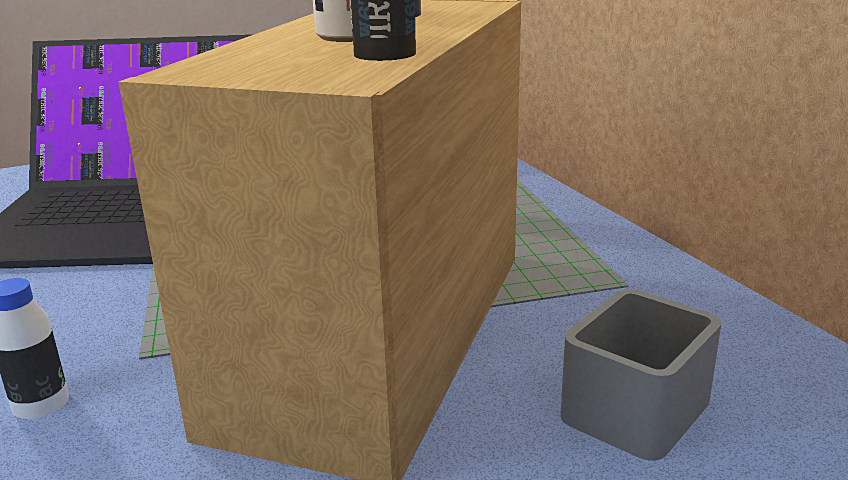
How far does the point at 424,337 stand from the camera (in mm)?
570

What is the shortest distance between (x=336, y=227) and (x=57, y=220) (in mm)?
641

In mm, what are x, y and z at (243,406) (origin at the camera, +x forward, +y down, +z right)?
(563, 120, -130)

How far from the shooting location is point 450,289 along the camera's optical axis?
2.046 feet

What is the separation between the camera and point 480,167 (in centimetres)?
67.3

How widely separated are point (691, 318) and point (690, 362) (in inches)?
2.55

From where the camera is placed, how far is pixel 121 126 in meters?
1.094

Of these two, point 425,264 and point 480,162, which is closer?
point 425,264

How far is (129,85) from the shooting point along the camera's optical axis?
1.579ft

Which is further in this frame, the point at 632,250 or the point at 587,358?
the point at 632,250

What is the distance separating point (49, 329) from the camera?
2.061 feet

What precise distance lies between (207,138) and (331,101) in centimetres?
9.0

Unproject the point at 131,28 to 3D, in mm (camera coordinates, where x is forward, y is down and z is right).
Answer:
(3310, -893, -1235)

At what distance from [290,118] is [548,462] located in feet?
1.016

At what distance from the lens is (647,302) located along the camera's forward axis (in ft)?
2.098

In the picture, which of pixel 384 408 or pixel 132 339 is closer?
pixel 384 408

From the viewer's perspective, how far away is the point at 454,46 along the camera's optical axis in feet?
1.839

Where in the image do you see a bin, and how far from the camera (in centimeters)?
(633, 390), 55.5 centimeters
